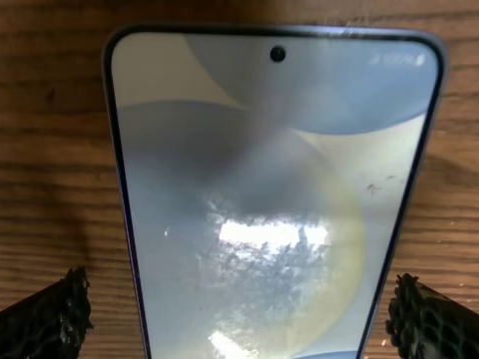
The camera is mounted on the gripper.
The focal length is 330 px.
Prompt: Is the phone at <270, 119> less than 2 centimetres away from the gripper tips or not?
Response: no

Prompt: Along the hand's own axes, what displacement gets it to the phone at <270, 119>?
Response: 0.8 centimetres right / 5.0 centimetres up / 1.1 centimetres forward

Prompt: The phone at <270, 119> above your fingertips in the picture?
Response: yes

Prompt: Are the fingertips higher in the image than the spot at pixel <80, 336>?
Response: yes

